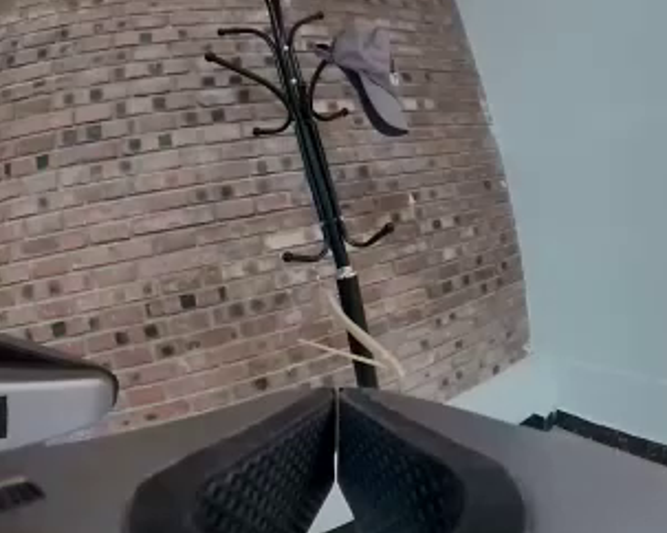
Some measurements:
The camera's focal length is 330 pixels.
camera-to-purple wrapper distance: Not found
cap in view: Yes
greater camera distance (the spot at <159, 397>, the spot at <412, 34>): The spot at <412, 34>
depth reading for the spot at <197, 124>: 89.6 cm
